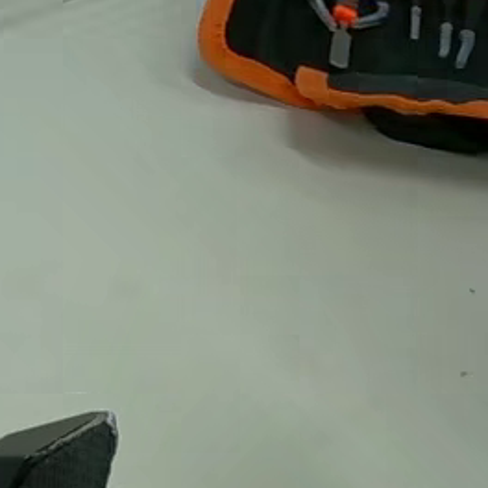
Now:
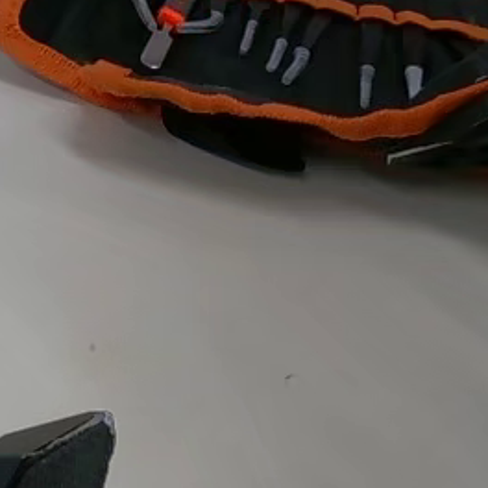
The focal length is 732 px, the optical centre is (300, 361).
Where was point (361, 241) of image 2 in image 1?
out of view
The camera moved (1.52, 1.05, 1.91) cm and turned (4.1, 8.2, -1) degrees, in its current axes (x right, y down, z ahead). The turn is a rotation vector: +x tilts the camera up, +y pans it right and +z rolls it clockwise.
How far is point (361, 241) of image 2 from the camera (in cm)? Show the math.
In image 1: out of view, so can't triangulate
Depth by eye ≈ 22.2 cm
